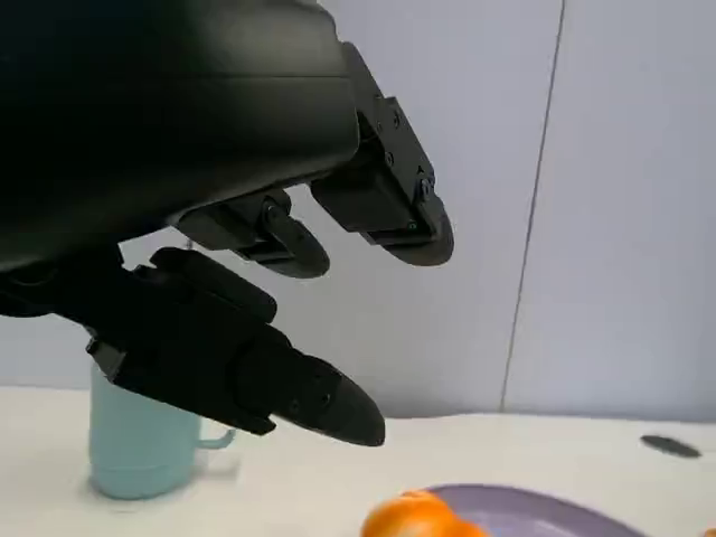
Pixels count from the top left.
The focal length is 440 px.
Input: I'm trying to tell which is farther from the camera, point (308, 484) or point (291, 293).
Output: point (291, 293)
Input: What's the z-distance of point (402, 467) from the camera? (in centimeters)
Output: 39.6
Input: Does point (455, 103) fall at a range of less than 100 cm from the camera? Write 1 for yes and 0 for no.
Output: 1
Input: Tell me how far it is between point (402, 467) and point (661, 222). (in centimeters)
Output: 45.9
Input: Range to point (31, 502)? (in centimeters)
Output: 28.9
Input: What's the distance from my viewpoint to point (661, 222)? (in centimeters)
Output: 56.6
